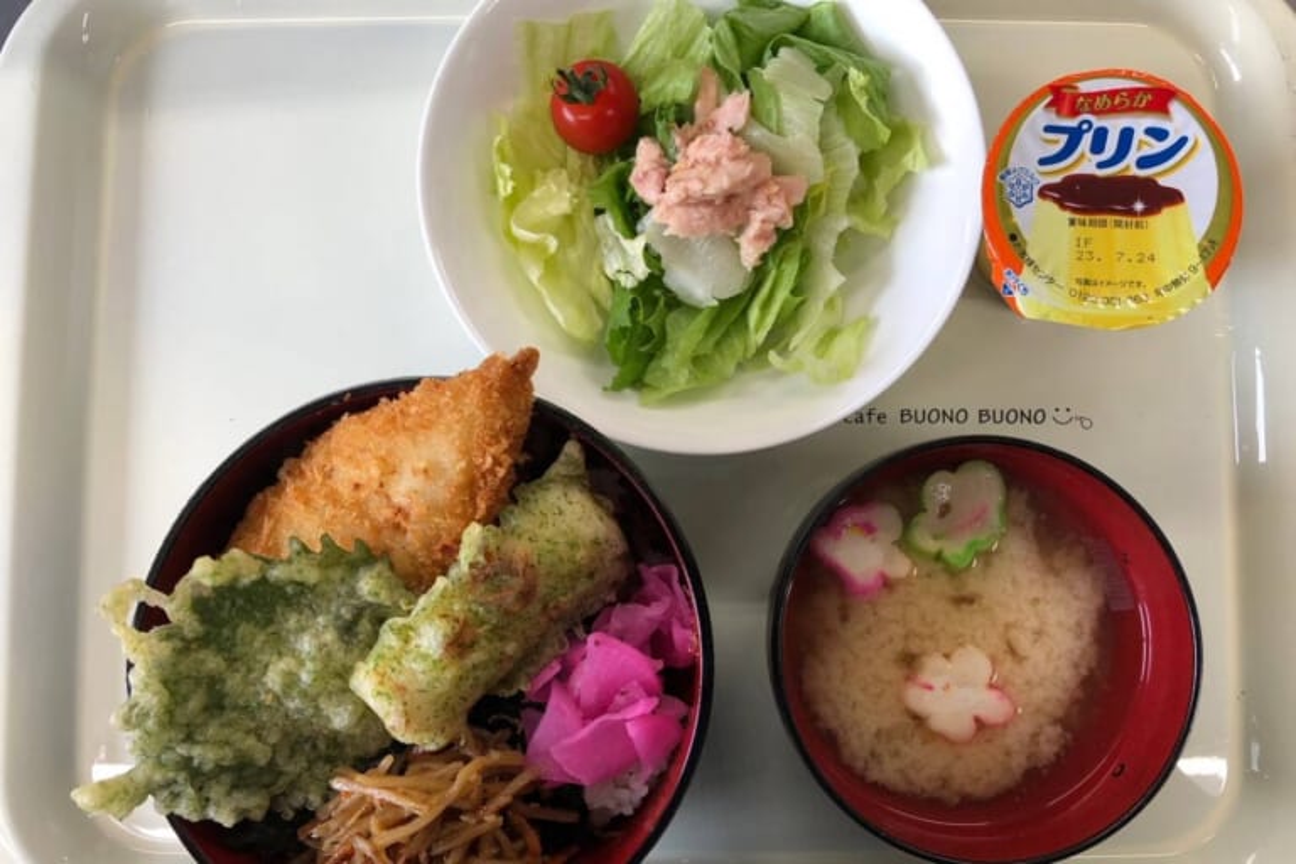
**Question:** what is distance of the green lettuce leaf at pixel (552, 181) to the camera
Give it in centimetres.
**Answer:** approx. 46.7 centimetres

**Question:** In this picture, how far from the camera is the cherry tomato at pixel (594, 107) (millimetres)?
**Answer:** approx. 452 millimetres

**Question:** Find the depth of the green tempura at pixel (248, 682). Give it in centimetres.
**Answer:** approx. 37.5 centimetres

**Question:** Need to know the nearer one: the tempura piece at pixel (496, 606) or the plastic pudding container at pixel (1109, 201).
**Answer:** the tempura piece

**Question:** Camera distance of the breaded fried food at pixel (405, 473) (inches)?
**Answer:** approx. 15.5 inches

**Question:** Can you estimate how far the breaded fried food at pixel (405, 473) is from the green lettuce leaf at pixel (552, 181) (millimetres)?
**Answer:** approx. 118 millimetres

